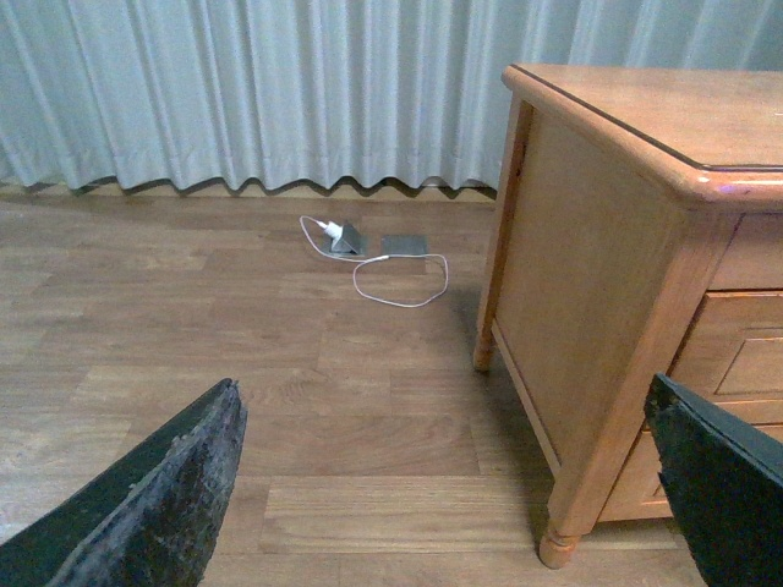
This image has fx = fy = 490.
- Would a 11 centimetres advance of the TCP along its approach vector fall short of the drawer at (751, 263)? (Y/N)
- Y
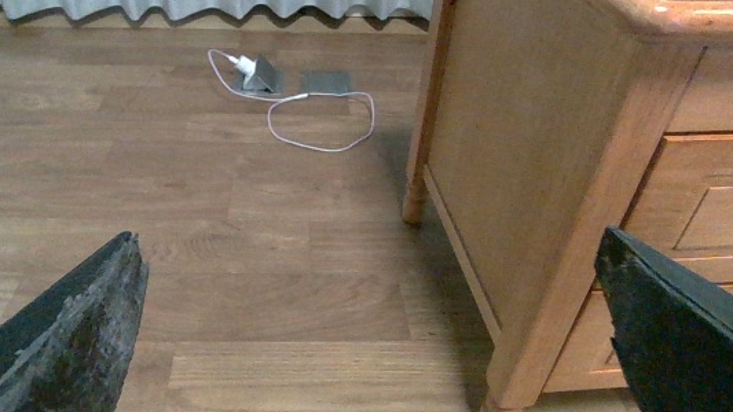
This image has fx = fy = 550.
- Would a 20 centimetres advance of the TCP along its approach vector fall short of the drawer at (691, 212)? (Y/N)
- Y
